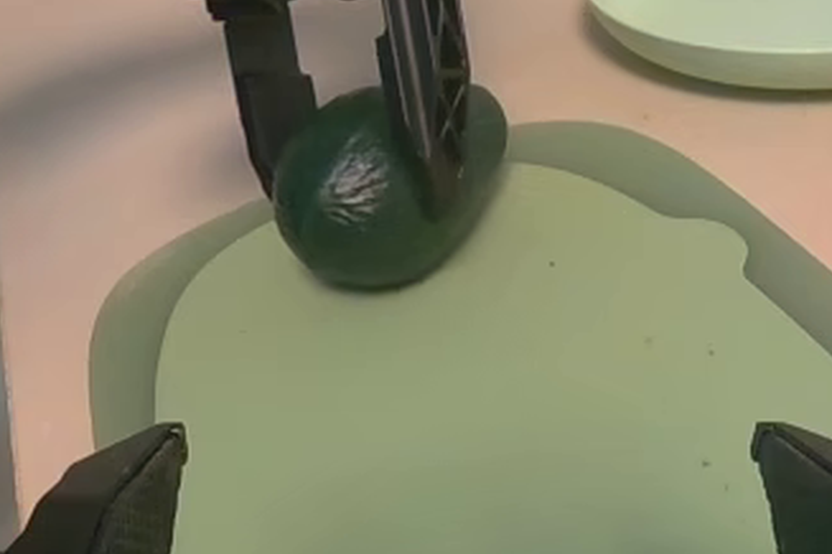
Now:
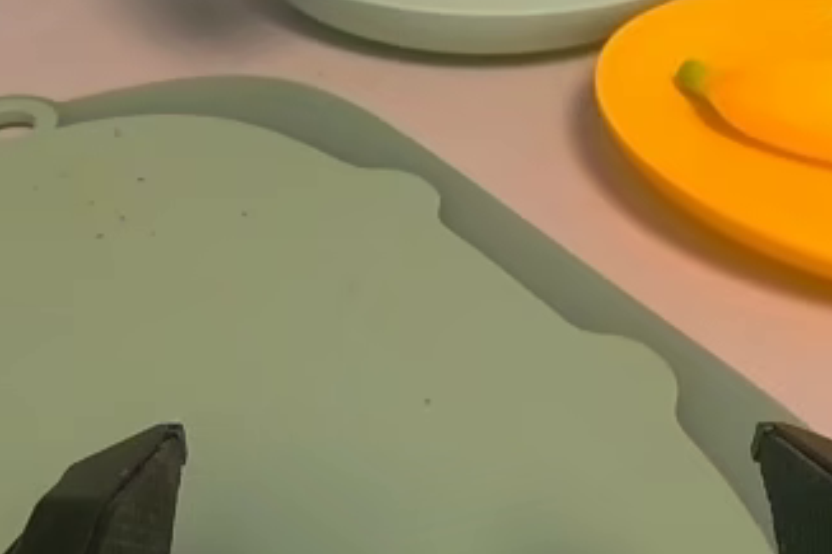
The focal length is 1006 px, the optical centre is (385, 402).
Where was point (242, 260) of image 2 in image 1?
[544, 310]
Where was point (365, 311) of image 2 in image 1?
[655, 366]
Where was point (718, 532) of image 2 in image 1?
out of view
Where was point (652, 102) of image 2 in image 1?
out of view
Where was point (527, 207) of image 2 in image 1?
out of view
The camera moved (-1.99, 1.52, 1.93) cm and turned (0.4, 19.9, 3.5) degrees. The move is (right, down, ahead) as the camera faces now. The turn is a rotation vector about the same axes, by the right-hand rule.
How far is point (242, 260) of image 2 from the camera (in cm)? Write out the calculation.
In image 1: (544, 310)
Lens distortion: small
Corrected for the turn = (544, 310) rotated by (-0.4, -19.9, -3.5) degrees = (185, 318)
Parallax in y = 318 − 260 = 58 px
Pixels from centre = 318 − 402 = -84 px
Depth = (focal length × move down − pixels from centre × move ahead) / parallax = (1006 × 1.52 − (-84) × 1.93) / 58 = (1529.12 − (-162.12)) / 58 = 1691.24 / 58 = 29.2 cm
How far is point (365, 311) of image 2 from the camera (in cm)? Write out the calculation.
In image 1: (655, 366)
Lens distortion: small
Corrected for the turn = (655, 366) rotated by (-0.4, -19.9, -3.5) degrees = (297, 369)
Parallax in x = 297 − 365 = -68 px
Pixels from centre = 297 − 385 = -88 px
Depth = (focal length × move right − pixels from centre × move ahead) / parallax = (1006 × (-1.99) − (-88) × 1.93) / (-68) = (-2001.94 − (-169.84)) / (-68) = -1832.1 / (-68) = 26.9 cm
